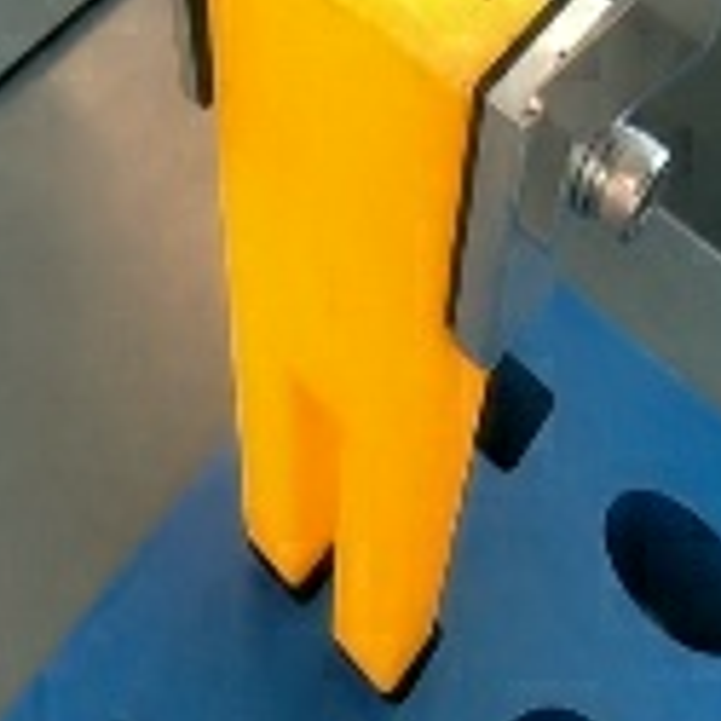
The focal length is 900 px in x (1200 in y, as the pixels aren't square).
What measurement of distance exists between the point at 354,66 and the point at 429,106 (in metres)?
0.013

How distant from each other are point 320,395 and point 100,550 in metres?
0.158

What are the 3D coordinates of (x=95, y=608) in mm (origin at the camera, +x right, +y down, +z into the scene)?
(-73, 51, 243)

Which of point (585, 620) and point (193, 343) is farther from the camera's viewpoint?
point (193, 343)

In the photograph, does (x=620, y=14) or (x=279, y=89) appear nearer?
(x=620, y=14)

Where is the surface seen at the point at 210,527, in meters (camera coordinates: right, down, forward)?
(-0.043, 0.036, 0.255)

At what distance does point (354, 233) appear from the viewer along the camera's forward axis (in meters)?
0.139

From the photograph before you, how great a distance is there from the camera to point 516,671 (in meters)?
0.244

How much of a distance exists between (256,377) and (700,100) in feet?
0.802

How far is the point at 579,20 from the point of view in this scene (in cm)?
10.6

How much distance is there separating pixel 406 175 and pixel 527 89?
2.5 centimetres

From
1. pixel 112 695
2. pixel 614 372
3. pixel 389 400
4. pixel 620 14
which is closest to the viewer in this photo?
pixel 620 14

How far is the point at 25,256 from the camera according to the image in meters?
0.349

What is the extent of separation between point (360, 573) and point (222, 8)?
10.0cm

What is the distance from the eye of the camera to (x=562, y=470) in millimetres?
271

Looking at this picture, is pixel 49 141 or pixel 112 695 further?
pixel 49 141

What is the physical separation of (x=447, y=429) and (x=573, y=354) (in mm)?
141

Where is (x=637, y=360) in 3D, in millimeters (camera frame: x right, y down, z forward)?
(87, 0, 290)

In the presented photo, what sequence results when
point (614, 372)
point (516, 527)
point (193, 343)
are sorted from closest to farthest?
point (516, 527), point (614, 372), point (193, 343)

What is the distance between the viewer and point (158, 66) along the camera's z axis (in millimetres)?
397

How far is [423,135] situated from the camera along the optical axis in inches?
4.63

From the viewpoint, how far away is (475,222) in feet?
0.380

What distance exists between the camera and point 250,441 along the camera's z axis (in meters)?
0.206
